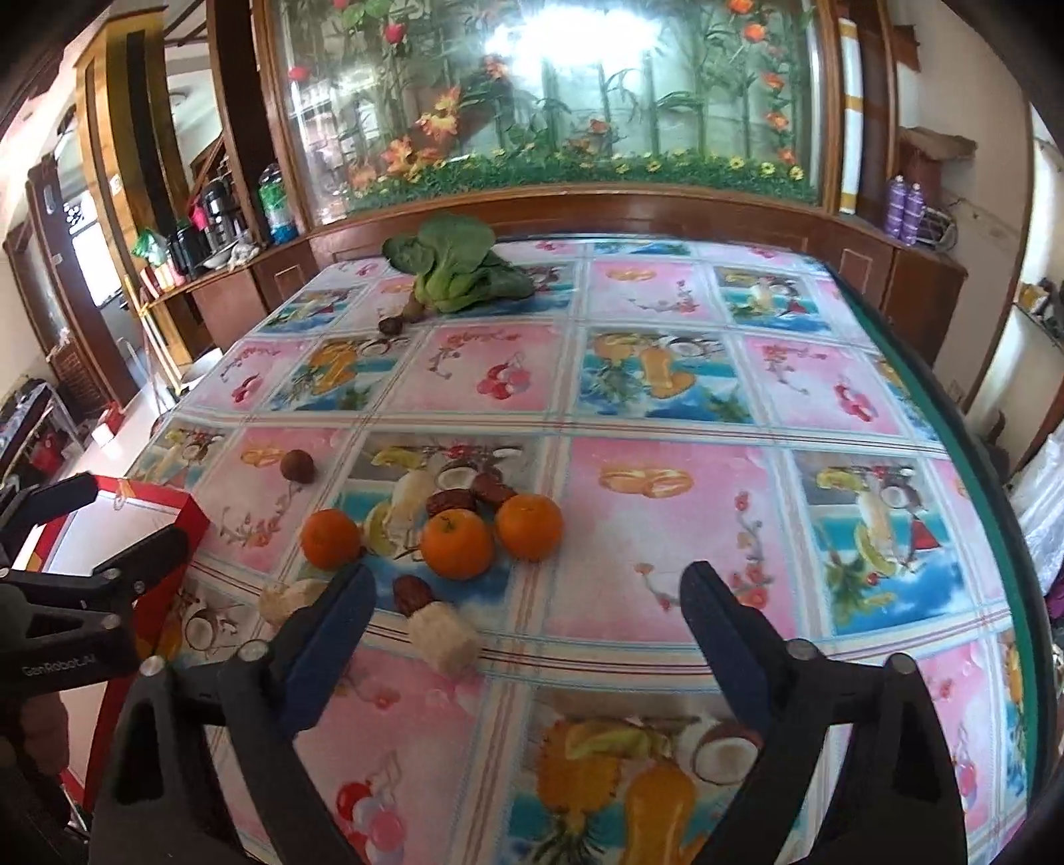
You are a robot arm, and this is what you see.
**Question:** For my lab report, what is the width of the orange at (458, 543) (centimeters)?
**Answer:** 3.6 centimeters

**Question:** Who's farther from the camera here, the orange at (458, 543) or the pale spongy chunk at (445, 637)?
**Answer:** The orange

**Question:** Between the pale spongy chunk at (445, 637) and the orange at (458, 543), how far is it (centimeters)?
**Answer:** 4.4 centimeters

